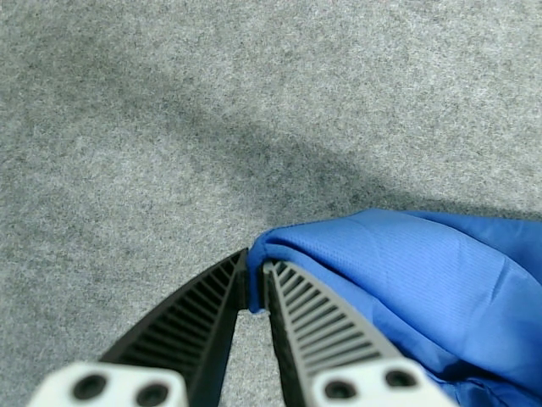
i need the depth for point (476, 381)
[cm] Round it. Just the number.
22
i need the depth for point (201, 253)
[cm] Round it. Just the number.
24
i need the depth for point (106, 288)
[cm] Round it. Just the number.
24
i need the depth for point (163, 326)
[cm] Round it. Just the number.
9
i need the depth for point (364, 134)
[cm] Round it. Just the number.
25
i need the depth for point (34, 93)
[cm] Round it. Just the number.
24
